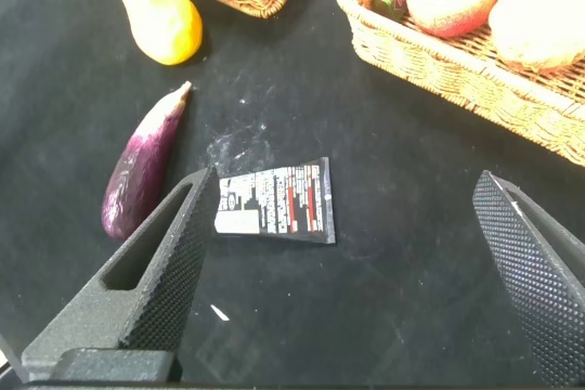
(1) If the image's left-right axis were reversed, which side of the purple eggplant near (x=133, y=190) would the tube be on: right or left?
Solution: left
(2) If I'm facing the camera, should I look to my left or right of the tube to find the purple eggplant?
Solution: right
